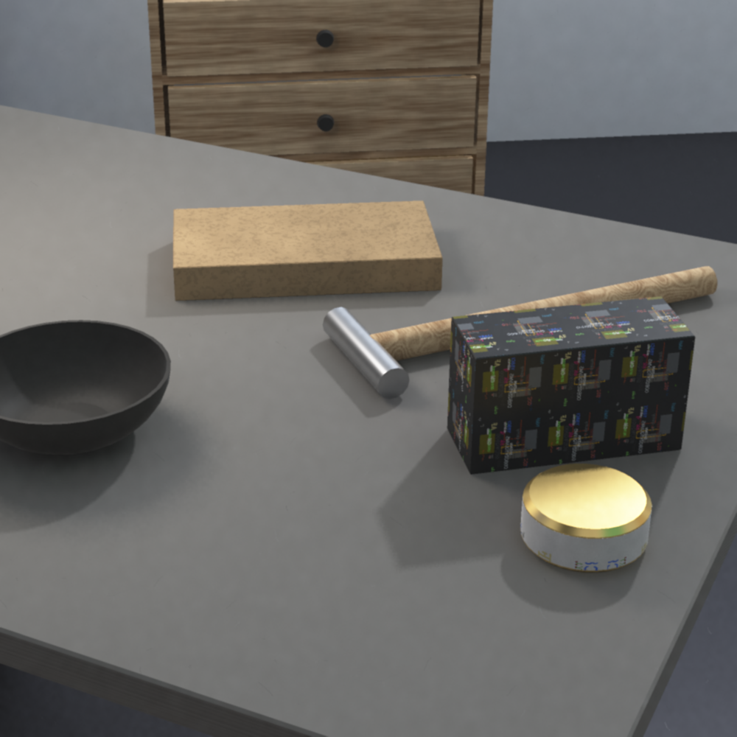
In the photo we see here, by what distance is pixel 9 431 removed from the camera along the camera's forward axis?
1.108 m

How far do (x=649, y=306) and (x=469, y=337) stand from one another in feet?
0.470

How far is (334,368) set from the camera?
1.271m

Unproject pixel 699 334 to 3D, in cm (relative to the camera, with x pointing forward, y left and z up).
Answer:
(132.6, -27.5, 2.8)

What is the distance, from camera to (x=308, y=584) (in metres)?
1.025

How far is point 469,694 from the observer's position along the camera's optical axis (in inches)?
36.81

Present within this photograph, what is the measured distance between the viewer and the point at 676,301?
4.521 feet

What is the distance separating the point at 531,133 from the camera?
150.06 inches

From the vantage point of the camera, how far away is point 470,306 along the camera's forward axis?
53.79 inches

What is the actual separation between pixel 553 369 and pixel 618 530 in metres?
0.138

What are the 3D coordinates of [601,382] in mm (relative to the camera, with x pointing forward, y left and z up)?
(1124, -164, -10)

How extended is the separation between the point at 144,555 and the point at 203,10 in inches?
61.09

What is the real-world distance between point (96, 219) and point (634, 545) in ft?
2.279

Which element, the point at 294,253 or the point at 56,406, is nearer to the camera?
the point at 56,406

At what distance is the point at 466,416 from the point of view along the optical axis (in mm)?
1131

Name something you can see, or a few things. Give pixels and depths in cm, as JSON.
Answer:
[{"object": "bowl", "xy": [77, 385], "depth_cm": 122.6}, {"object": "box", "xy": [568, 384], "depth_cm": 111.8}]

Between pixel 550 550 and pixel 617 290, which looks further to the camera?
pixel 617 290

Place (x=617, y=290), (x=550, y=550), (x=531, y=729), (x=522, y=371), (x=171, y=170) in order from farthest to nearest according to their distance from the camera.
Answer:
(x=171, y=170)
(x=617, y=290)
(x=522, y=371)
(x=550, y=550)
(x=531, y=729)
